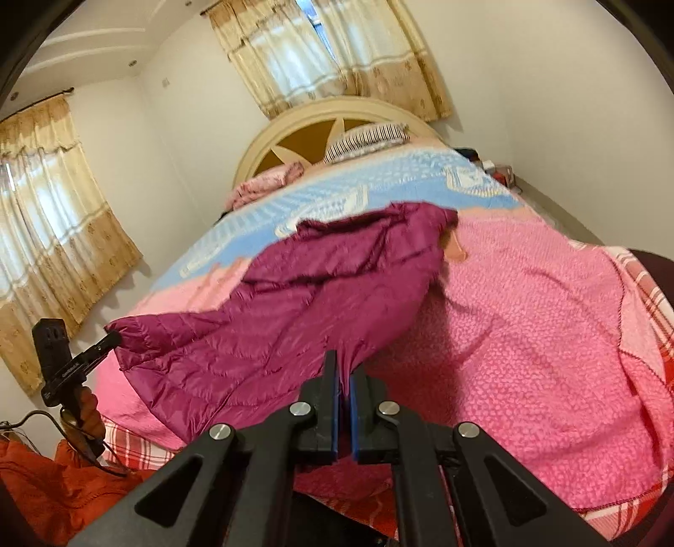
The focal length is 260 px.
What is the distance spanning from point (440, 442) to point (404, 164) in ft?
3.48

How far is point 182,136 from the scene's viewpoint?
1.83 m

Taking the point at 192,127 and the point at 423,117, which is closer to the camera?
the point at 423,117

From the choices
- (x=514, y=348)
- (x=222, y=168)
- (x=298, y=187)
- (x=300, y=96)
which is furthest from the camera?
(x=222, y=168)

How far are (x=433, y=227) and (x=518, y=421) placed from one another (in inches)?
11.88

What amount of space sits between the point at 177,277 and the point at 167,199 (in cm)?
159.5

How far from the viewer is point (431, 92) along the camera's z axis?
137.1 centimetres

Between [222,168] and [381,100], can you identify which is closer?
[381,100]

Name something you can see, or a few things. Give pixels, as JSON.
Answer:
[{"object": "jacket", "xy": [295, 295]}]

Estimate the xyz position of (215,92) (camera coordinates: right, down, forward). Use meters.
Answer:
(-1.086, -1.703, 1.576)

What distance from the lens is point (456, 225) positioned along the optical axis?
1.388 feet

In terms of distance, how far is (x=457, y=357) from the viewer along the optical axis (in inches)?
8.63

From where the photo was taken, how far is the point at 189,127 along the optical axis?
177.5 centimetres

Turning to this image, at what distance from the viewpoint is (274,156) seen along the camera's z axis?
186.1 cm

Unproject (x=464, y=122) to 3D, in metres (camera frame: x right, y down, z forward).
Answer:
(0.946, -1.255, 1.501)

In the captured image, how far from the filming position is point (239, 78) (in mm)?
1495

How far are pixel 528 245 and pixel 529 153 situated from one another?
164.8 cm

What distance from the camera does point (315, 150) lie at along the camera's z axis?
70.74 inches
